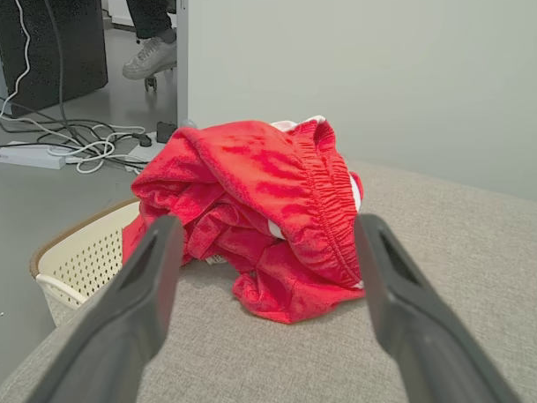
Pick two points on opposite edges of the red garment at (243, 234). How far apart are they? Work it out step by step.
True size ≈ 12.8 cm
Opposite edges: (237, 122), (247, 309)
Apparent size = sqrt((247 - 237)^2 + (309 - 122)^2) = 187 px
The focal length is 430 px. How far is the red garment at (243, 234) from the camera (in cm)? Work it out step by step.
Distance = focal length * true size / apparent size = 430 * 12.8 / 187 = 29.4 cm
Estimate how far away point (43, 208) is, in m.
1.032
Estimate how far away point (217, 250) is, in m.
0.306
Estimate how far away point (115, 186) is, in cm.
115.1
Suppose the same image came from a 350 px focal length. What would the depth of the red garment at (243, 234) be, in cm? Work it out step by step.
Distance = focal length * true size / apparent size = 350 * 12.8 / 187 = 24.0 cm
